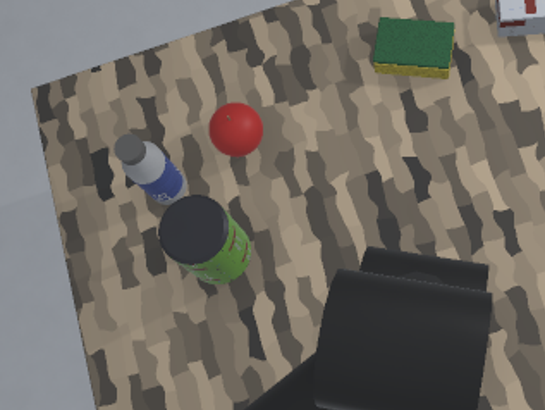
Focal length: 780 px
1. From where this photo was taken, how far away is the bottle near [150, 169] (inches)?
33.3
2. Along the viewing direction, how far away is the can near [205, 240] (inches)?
31.3
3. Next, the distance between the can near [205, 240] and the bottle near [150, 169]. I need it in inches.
4.2
